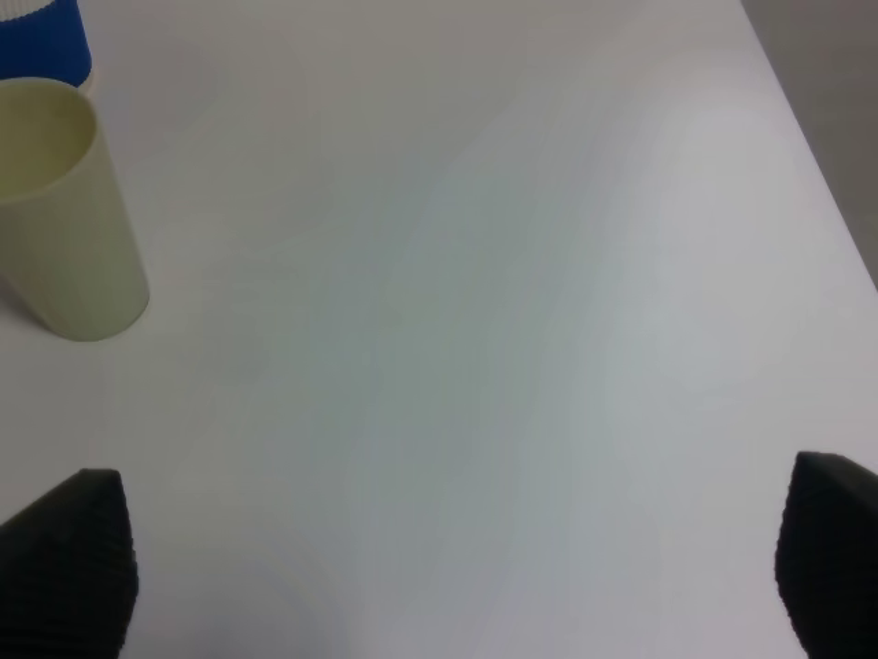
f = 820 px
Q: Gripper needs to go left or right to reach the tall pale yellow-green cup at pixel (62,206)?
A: Left.
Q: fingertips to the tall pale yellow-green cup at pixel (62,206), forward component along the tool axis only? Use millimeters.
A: About 217 millimeters.
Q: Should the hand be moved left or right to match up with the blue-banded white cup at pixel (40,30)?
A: Left.
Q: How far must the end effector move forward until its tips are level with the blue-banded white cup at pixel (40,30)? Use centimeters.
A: About 36.0 centimeters.
